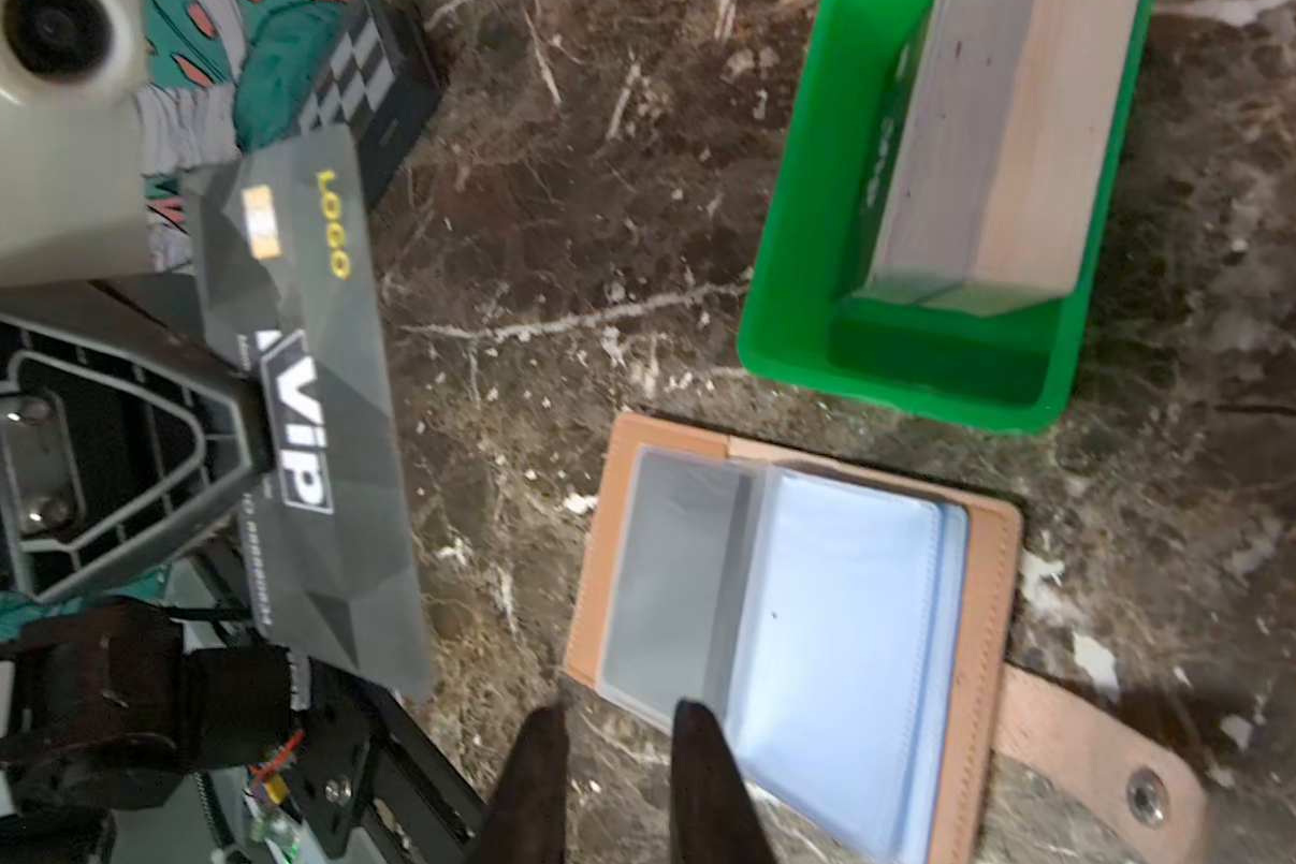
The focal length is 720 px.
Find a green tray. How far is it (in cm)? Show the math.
Location: (987, 371)
Edge pixels: (795, 109), (1113, 177)
Span in the image = √((1113 − 795)² + (177 − 109)²) = 325 px
Physical span ≈ 9.6 cm
Distance = focal length × physical span ÷ span in the image = 720 × 9.6 ÷ 325 = 21.3 cm
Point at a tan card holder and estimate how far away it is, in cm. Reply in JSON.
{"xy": [1016, 716], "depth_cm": 19.5}
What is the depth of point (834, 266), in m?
0.254
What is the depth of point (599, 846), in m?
0.282
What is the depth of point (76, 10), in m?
0.164
